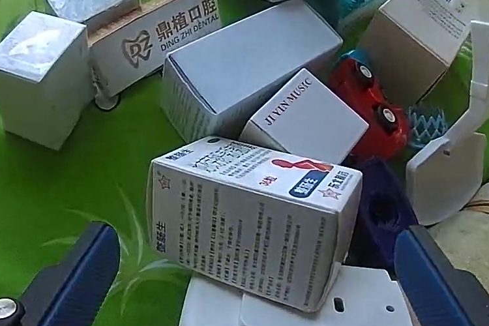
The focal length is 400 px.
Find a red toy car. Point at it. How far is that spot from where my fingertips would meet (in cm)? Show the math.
Where the fingertips would meet: at (254, 221), depth ~ 13.1 cm
Red toy car: at (354, 82), depth ~ 19.7 cm
Forward = object depth - fingertip depth = 19.7 - 13.1 = 6.6 cm
Right of the fingertips ~ 5.0 cm
Down from the fingertips ~ -5.2 cm
Distance = sqrt(forward**2 + right**2 + down**2) = sqrt(6.6**2 + 5.0**2 + (-5.2)**2) = 9.8 cm
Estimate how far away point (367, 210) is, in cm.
17.1
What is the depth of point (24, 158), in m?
0.169
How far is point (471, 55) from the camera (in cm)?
28.6
